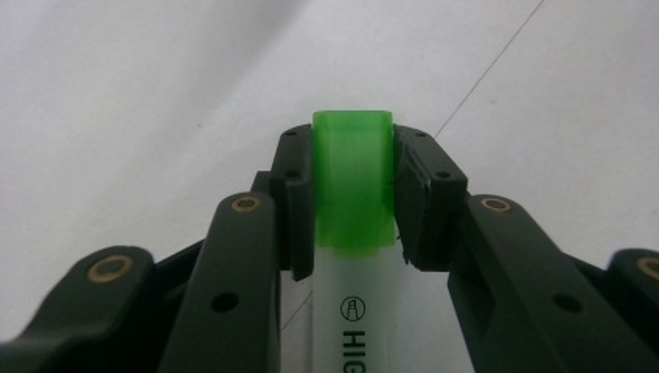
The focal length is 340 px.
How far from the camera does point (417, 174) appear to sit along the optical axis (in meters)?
0.081

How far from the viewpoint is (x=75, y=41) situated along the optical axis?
0.383ft

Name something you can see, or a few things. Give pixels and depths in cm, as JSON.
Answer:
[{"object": "highlighter", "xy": [353, 233], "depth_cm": 8.8}]

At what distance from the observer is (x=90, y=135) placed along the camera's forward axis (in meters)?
0.114

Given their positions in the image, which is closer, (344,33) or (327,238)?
(327,238)

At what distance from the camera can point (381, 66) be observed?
12.2cm

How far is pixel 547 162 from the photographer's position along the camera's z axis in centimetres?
12.1

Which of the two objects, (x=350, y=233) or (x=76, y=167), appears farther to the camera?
(x=76, y=167)

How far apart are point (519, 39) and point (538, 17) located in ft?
0.038

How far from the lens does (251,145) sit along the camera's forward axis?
0.117 metres

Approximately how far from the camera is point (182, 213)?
4.47 inches

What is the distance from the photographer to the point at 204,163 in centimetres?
11.5

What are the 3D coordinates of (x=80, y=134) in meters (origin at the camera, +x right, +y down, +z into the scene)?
(-0.085, -0.018, 0.114)

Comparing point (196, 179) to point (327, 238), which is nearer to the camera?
point (327, 238)

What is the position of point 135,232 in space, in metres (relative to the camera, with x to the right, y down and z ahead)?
(-0.065, 0.015, 0.112)

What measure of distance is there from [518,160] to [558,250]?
66mm

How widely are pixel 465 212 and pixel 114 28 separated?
130mm

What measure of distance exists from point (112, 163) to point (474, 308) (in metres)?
0.118
